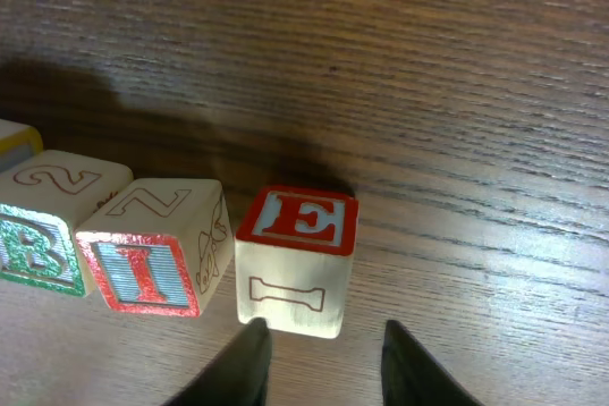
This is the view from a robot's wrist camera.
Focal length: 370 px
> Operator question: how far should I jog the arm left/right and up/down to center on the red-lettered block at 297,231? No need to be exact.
left by 0 inches and up by 1 inch
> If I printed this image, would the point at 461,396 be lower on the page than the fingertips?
yes
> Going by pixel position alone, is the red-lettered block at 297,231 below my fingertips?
no
